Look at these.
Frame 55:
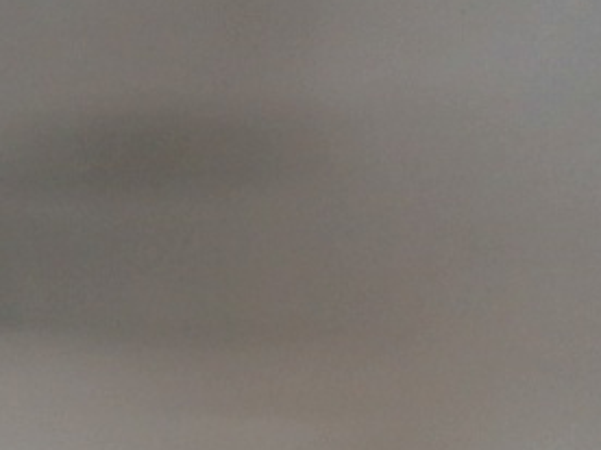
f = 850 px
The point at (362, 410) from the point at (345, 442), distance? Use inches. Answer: Just about 1.2 inches.
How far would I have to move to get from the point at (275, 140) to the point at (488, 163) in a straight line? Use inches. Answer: I get 4.6 inches.
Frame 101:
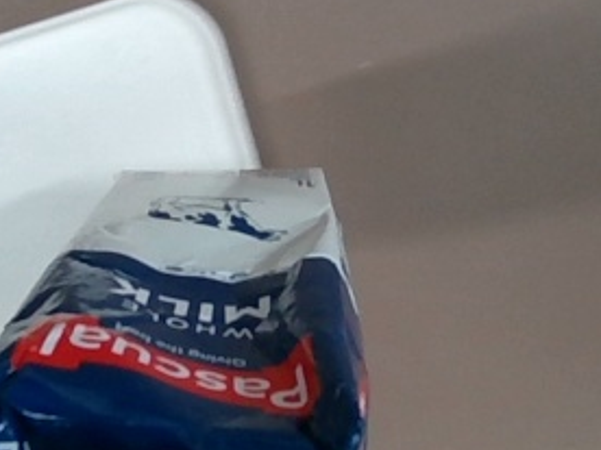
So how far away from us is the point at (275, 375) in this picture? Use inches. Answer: Estimated at 6.0 inches.
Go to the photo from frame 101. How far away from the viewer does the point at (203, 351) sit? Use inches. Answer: It's roughly 6.2 inches from the lens.
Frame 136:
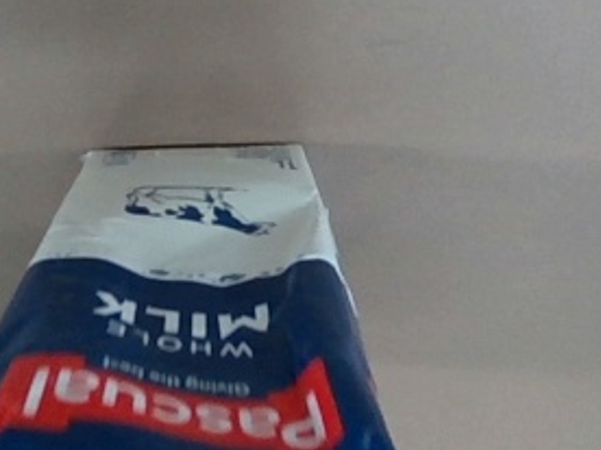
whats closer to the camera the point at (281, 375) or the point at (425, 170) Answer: Looks like the point at (281, 375).
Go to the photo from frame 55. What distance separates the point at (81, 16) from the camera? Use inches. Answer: The depth is 17.5 inches.
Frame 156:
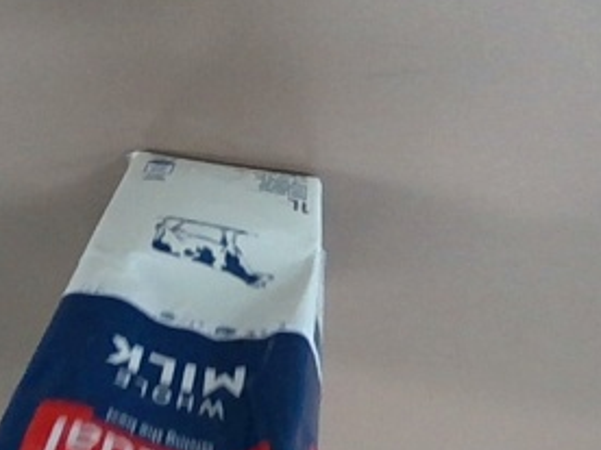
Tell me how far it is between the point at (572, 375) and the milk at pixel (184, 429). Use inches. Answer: Estimated: 8.9 inches.
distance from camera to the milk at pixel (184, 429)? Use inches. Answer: Its depth is about 7.7 inches.
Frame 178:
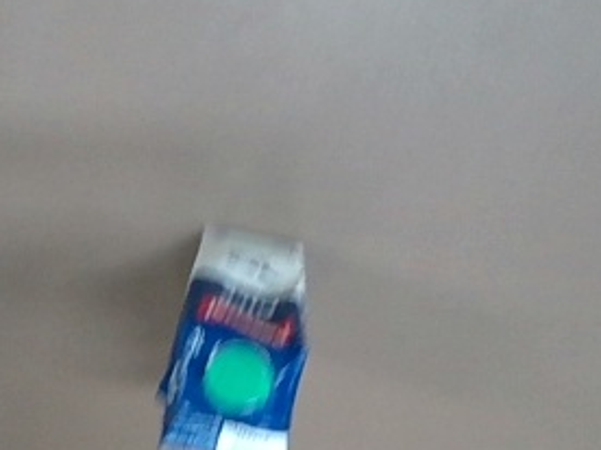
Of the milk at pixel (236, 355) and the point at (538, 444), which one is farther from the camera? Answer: The point at (538, 444) lies farther out.
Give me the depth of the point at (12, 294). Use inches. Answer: 24.8 inches or so.
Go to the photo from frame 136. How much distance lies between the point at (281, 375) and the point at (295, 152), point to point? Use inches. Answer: roughly 6.1 inches
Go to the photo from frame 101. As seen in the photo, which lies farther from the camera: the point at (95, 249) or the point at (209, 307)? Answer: The point at (95, 249) is further.
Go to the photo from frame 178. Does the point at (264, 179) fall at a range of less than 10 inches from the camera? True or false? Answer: False.
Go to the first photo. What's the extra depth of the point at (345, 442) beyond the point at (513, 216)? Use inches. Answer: Something like 3.1 inches.
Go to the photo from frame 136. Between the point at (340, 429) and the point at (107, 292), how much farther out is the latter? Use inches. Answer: Roughly 1.6 inches.
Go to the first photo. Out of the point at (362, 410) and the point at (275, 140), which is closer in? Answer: The nearer one is the point at (275, 140).
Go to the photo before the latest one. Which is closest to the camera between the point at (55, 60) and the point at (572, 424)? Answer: The point at (55, 60) is closer to the camera.
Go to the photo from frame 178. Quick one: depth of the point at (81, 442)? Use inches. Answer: Around 25.9 inches.
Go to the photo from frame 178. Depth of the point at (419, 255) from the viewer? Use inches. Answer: Its depth is about 25.4 inches.
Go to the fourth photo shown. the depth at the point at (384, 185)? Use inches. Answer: I'd say 13.1 inches.
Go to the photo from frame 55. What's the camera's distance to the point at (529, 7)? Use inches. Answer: Its depth is about 16.9 inches.
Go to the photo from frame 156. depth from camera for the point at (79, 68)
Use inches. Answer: 12.2 inches from the camera.
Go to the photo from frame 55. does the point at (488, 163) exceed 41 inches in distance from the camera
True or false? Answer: False.
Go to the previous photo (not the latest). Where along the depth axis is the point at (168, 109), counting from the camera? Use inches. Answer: 12.5 inches or so.
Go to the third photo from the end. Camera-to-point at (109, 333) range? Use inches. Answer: Estimated at 5.9 inches.
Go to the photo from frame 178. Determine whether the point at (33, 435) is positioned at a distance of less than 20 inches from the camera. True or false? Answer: False.
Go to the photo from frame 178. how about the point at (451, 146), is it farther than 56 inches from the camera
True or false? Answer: False.
